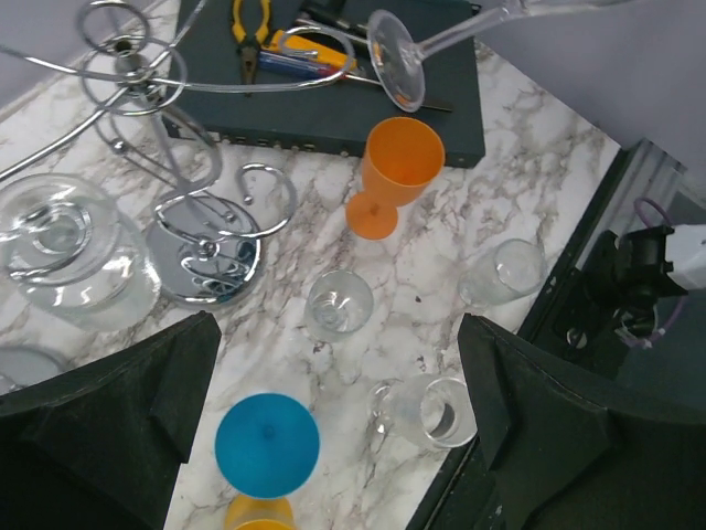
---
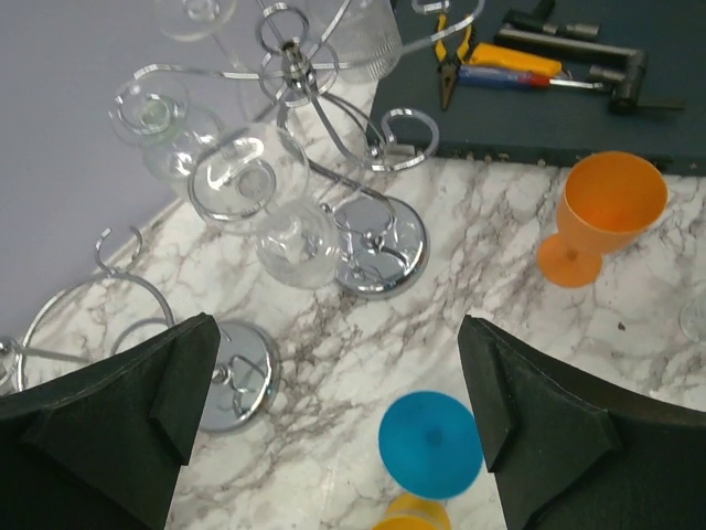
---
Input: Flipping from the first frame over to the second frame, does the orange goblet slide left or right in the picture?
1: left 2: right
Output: 2
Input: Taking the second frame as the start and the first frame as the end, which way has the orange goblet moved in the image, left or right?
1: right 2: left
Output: 2
